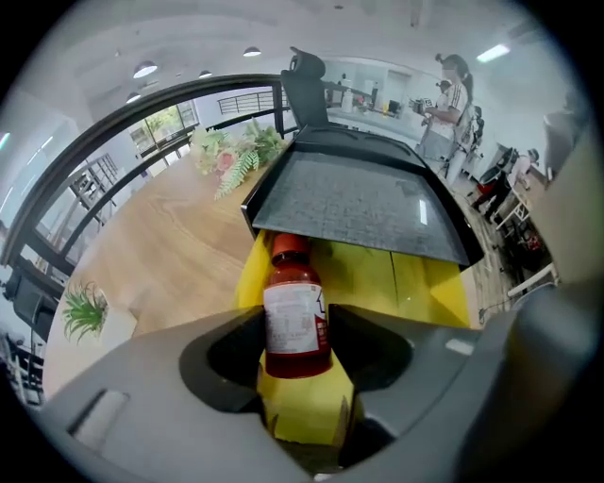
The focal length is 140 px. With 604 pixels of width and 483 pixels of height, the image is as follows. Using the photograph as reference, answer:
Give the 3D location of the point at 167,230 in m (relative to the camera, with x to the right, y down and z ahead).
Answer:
(-0.217, -0.014, 0.187)

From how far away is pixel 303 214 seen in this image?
0.370ft

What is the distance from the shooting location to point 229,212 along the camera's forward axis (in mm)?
204

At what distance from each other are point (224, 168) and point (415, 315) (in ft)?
1.079

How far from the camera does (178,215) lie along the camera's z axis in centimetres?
20.6

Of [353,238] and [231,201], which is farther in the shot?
[231,201]

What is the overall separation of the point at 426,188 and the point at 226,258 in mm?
266

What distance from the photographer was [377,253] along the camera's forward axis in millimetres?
150

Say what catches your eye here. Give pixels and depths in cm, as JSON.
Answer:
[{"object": "open yellow box", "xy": [396, 283], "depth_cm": 13.0}, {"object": "small bottle", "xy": [295, 317], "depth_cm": 7.9}]

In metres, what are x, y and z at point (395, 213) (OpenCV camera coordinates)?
(0.089, -0.023, 0.113)

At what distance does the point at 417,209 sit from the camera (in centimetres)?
11.7

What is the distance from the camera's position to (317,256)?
15.1 cm

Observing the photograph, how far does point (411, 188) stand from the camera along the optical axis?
13.8cm

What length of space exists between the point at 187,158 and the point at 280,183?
479mm

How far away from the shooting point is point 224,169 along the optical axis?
209mm

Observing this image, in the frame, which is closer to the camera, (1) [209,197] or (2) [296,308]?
(2) [296,308]

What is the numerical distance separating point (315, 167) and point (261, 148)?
0.535 ft
